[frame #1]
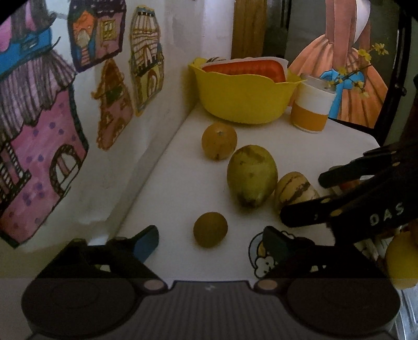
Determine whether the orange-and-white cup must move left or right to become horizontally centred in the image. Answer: left
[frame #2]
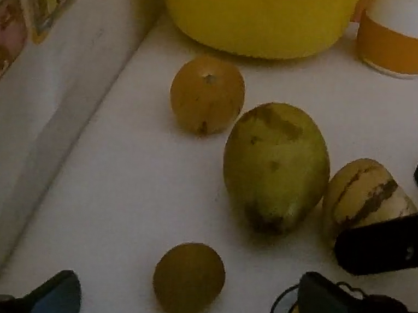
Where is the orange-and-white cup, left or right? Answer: right
